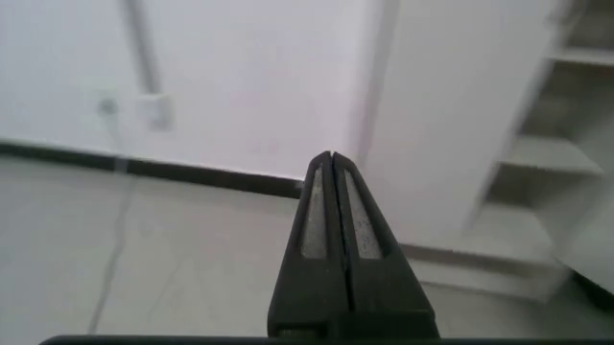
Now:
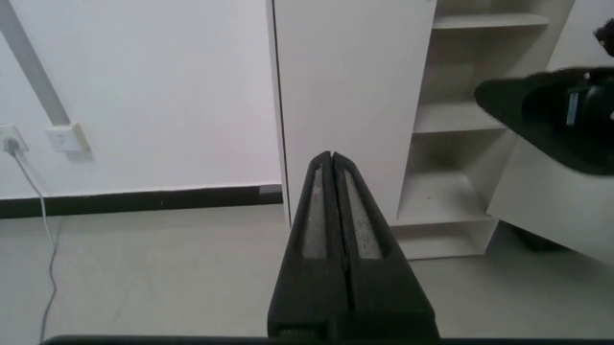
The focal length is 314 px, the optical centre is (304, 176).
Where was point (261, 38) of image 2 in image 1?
[354, 40]
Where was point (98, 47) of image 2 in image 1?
[199, 26]
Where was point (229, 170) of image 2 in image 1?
[293, 162]
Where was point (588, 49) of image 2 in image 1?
out of view
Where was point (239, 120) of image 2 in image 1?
[313, 116]
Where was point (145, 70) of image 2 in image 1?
[236, 54]
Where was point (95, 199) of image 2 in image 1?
[164, 167]
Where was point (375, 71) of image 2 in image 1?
[478, 95]
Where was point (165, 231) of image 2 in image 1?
[222, 209]
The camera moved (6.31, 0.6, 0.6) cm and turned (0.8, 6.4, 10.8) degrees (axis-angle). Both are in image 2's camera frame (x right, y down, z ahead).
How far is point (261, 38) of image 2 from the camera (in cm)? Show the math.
In image 1: (354, 40)
Lens distortion: small
Corrected for the turn = (354, 40) rotated by (-0.8, -6.4, -10.8) degrees = (293, 42)
Disparity in x = 293 - 261 = 32 px
Pixels from centre = 293 - 304 = -11 px
Depth = (focal length × move right - pixels from centre × move ahead) / disparity = (314 × 6.31 - (-11) × 0.6) / 32 = (1981.34 - (-6.6)) / 32 = 1987.94 / 32 = 62.1 cm
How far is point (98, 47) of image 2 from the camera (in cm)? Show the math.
In image 1: (199, 26)
Lens distortion: small
Corrected for the turn = (199, 26) rotated by (-0.8, -6.4, -10.8) degrees = (132, 51)
Disparity in x = 132 - 98 = 34 px
Pixels from centre = 132 - 304 = -172 px
Depth = (focal length × move right - pixels from centre × move ahead) / disparity = (314 × 6.31 - (-172) × 0.6) / 34 = (1981.34 - (-103.2)) / 34 = 2084.54 / 34 = 61.3 cm
